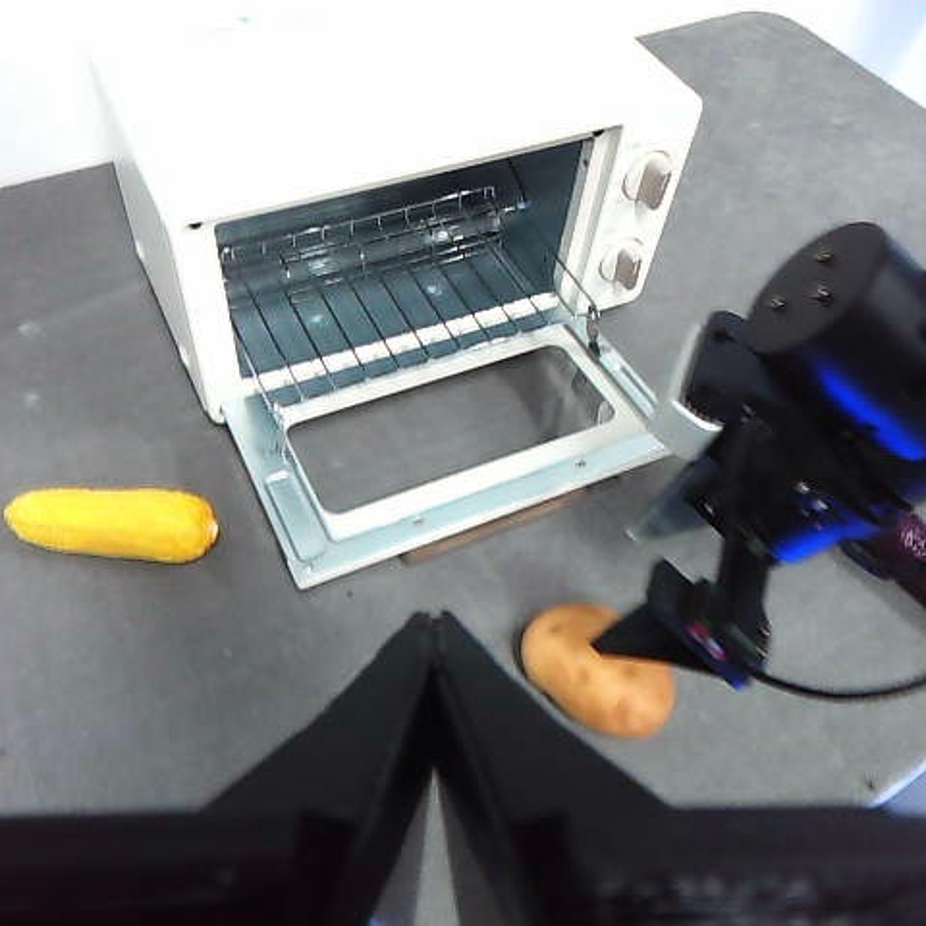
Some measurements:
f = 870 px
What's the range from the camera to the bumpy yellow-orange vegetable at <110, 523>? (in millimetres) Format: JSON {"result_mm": 546}
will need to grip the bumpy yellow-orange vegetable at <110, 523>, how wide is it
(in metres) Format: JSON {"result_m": 0.043}
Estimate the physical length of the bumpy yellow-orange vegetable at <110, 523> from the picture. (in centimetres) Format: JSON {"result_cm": 13.6}
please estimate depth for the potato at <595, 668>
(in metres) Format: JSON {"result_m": 0.510}
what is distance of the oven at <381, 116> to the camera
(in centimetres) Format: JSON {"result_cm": 53.2}
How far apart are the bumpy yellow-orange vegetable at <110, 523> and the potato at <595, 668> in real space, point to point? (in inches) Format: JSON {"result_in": 12.1}
